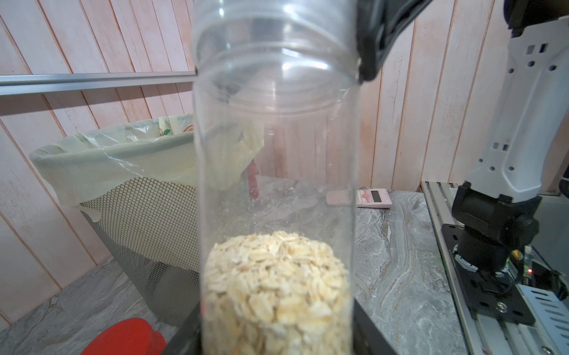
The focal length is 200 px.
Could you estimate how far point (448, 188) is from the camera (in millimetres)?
583

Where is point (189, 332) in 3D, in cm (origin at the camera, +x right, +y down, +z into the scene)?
(-2.8, 4.4, 6.2)

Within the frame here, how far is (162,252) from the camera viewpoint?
255 millimetres

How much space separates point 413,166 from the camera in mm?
632

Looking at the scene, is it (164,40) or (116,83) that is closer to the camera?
(116,83)

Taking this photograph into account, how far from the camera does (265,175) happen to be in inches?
2.67

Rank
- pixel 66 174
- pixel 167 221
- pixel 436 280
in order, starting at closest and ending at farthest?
pixel 66 174 < pixel 167 221 < pixel 436 280

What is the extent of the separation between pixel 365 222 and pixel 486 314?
0.242 m

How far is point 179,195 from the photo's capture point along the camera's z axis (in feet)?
0.754

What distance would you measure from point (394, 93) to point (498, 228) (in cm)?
42.8

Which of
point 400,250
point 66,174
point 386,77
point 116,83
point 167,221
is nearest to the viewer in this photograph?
point 66,174

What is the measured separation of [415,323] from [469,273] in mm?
144

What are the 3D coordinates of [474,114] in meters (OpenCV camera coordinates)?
(0.520, -0.169, 0.530)

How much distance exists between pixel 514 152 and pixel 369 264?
26.2cm

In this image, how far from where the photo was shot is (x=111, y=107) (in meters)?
0.518

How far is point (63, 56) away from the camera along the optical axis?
435mm

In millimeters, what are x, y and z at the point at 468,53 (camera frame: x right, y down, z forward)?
(466, -297, 491)

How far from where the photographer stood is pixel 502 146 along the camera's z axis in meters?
0.263

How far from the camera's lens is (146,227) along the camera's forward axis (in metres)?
0.233

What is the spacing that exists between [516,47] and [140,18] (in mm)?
793

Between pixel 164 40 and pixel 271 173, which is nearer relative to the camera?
pixel 271 173

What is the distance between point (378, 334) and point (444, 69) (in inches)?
27.03

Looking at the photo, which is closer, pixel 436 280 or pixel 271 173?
pixel 271 173
